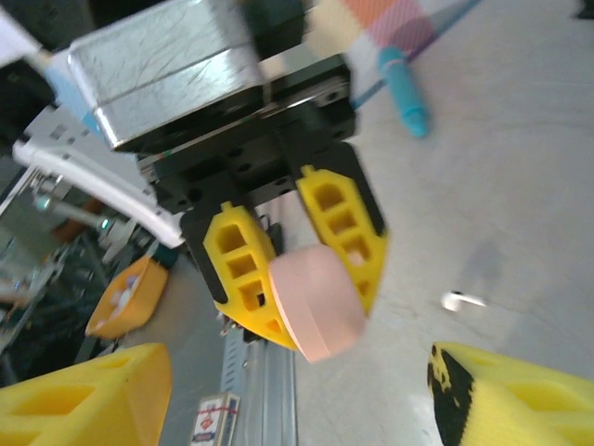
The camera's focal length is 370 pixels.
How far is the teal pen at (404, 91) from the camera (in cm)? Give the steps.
Physical size ≈ 3.6 cm
Endpoints: (393, 96), (417, 86)
Size in the image = √((417 − 393)² + (96 − 86)²) = 26 px
Distance = focal length × physical size / size in the image = 370 × 3.6 / 26 = 51.2 cm
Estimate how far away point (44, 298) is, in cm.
297.0
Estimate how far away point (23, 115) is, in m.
0.361
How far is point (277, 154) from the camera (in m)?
0.160
